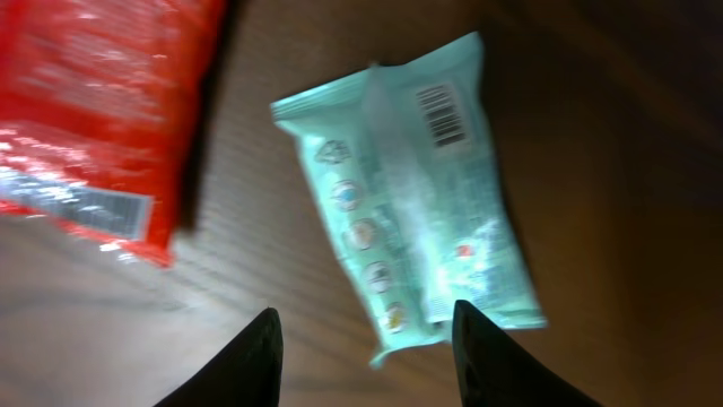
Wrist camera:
How much more forward travel do the fingers need to be level with the mint-green packet at (388, 129)?
A. 10 cm
B. 7 cm
Answer: B
Find the left/right offset of the mint-green packet at (388, 129) relative to the tips of the gripper. No need to be exact.
Answer: 1 cm right.
Say how the jaws should travel, in their own frame, to arrive at the barcode at (435, 97).
A. 3 cm right; 5 cm down; 7 cm forward
B. 3 cm left; 5 cm down; 7 cm forward
C. 3 cm right; 5 cm up; 7 cm forward
D. 3 cm left; 5 cm up; 7 cm forward
Answer: C
Is it an upward or downward move in the gripper's image to point at the mint-green packet at (388, 129)?
A. down
B. up
Answer: B
